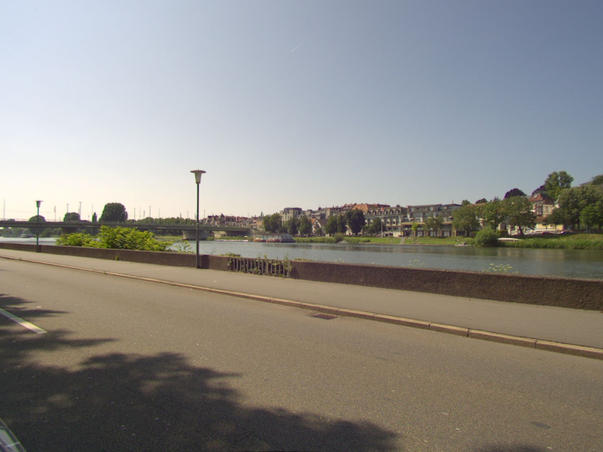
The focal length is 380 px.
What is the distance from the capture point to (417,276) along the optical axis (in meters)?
9.51

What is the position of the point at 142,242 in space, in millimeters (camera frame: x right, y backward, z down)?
(-8925, -20585, 899)

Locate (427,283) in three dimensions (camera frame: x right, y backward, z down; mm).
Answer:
(3064, -9389, 1361)

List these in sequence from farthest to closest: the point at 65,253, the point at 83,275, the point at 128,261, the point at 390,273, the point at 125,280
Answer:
the point at 65,253 → the point at 128,261 → the point at 83,275 → the point at 125,280 → the point at 390,273

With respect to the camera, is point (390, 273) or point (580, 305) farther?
point (390, 273)

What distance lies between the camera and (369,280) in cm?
1033

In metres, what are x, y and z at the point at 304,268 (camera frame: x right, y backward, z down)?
(0.09, -11.72, 1.28)

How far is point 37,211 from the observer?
28012 mm

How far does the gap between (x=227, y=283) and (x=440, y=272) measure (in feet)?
19.0

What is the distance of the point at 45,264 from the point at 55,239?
10666 millimetres

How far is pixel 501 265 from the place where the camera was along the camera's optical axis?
957cm

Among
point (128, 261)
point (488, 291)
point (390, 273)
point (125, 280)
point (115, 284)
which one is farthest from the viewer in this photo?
point (128, 261)

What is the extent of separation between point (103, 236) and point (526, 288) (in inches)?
826

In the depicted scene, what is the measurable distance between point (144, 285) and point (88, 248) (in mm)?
14102

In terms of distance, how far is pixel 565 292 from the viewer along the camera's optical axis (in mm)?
7715

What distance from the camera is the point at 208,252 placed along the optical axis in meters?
17.7

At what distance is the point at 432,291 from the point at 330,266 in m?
3.02

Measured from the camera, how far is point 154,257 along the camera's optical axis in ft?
57.1

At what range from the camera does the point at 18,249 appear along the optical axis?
103 ft

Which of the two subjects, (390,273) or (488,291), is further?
(390,273)

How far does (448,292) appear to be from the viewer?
29.6 feet

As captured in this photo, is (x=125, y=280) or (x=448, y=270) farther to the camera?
(x=125, y=280)

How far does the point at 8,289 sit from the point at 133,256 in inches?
352
